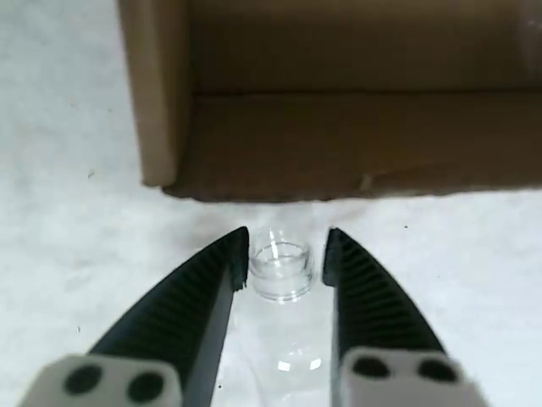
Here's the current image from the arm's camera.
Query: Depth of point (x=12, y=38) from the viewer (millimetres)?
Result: 92mm
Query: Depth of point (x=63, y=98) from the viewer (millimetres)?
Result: 100mm
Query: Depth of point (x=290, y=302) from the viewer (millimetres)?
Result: 145mm
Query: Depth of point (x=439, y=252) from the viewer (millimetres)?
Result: 147mm
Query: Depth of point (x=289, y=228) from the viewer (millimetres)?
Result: 131mm
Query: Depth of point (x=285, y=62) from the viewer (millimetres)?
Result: 105mm
